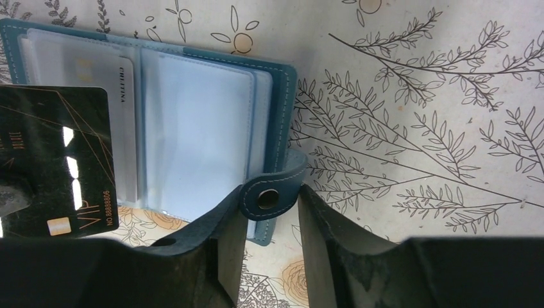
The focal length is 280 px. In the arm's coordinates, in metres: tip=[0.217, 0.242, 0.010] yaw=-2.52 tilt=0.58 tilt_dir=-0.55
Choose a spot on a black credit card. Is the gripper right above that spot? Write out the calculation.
Black credit card: pixel (55, 136)
Spot straight below the gripper: (273, 191)
Offset right in the picture ≈ -0.085 m
Offset up in the picture ≈ 0.038 m
Picture right, in the arm's axes = (cos(yaw), sin(yaw)) = (cos(-2.52), sin(-2.52)) = (-0.813, -0.582)
Picture up, in the arm's axes = (-sin(yaw), cos(yaw)) = (0.582, -0.813)
Move = offset right × picture right + offset up × picture up = -0.085 × (-0.813, -0.582) + 0.038 × (0.582, -0.813) = (0.091, 0.019) m
Goal = tip + move = (0.217, 0.242) + (0.091, 0.019) = (0.308, 0.261) m
Length of the move = √(0.091² + 0.019²) = 0.093 m
Lined up (within 0.02 m)? 0.093 ≥ 0.02, so no
